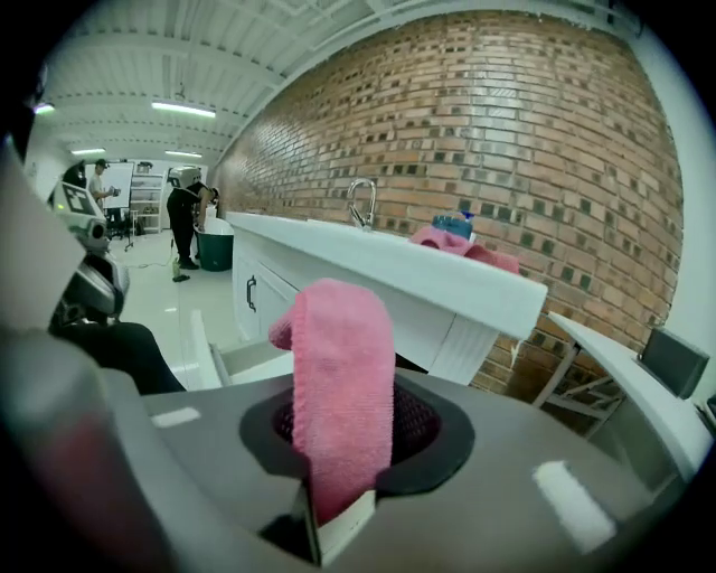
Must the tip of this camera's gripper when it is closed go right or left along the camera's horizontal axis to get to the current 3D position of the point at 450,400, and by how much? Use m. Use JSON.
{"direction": "right", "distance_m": 0.047}

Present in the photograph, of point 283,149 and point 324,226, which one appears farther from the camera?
point 283,149

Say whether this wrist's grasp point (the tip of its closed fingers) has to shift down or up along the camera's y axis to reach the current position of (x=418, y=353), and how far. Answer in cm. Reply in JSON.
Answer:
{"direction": "down", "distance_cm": 3.6}

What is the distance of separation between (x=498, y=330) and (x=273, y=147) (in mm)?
2134

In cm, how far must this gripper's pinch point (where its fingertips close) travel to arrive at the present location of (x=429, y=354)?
13.1

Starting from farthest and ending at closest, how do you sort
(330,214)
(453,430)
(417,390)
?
(330,214) → (417,390) → (453,430)

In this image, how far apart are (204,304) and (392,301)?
6.189 feet

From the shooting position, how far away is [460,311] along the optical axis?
0.141 m

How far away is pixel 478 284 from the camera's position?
0.419ft

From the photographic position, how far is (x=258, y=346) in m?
0.281

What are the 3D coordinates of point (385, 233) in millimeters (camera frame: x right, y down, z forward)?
(114, -226, 726)

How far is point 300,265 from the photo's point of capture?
349 millimetres

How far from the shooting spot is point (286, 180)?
1187 mm

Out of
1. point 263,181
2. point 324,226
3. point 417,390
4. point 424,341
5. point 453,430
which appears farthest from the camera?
point 263,181

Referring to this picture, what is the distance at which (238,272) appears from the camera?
68.1 cm

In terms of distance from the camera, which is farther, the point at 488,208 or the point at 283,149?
the point at 283,149

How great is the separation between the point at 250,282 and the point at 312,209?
0.673 meters

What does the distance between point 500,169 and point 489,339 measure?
629 millimetres

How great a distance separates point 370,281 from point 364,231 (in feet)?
1.631

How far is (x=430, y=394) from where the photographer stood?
6.7cm

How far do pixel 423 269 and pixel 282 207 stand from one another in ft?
4.695

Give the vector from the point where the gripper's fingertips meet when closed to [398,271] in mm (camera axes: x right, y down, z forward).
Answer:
(48, -66, 67)

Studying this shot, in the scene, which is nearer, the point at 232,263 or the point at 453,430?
the point at 453,430

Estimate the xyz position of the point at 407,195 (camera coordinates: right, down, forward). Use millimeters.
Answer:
(199, -369, 639)

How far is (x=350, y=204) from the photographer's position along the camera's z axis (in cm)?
82.5

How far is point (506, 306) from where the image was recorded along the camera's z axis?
0.115 metres

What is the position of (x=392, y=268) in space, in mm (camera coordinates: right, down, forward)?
(35, -17, 178)
